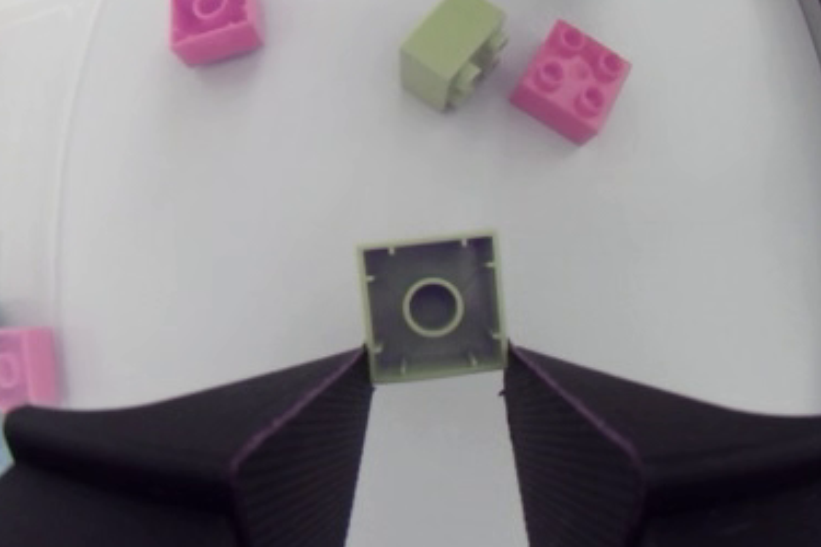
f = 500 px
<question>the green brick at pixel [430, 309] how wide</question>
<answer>1.1 inches</answer>
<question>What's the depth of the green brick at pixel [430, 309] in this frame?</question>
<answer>4.2 inches</answer>
